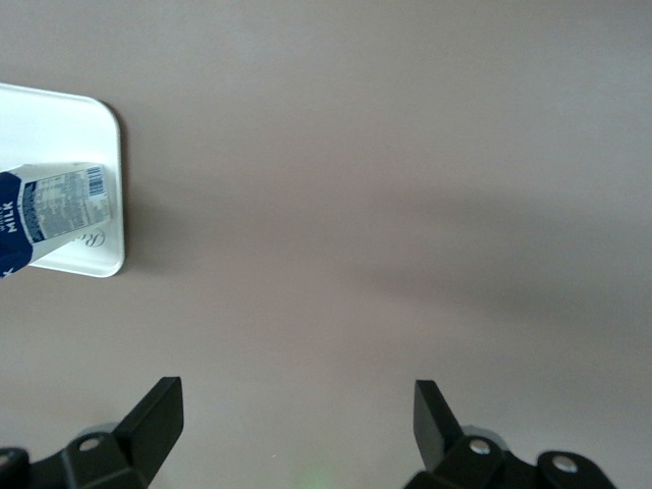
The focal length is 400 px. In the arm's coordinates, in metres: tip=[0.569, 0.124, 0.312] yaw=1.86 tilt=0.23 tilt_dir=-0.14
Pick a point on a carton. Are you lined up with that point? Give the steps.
Carton: pixel (51, 208)
Going straight down, the gripper lands at: (341, 213)
Error right in the picture ≈ -0.289 m
Error up in the picture ≈ 0.024 m
Picture right, in the arm's axes = (cos(yaw), sin(yaw)) = (cos(1.86), sin(1.86)) = (-0.285, 0.958)
Picture up, in the arm's axes = (-sin(yaw), cos(yaw)) = (-0.958, -0.285)
Move = error right · picture right + error up · picture up = -0.289 · (-0.285, 0.958) + 0.024 · (-0.958, -0.285) = (0.059, -0.284) m
Target = tip + move = (0.569, 0.124) + (0.059, -0.284) = (0.628, -0.160) m
Distance to move = √(0.059² + (-0.284)²) = 0.290 m
Lined up (within 0.02 m)? 0.290 ≥ 0.02, so no
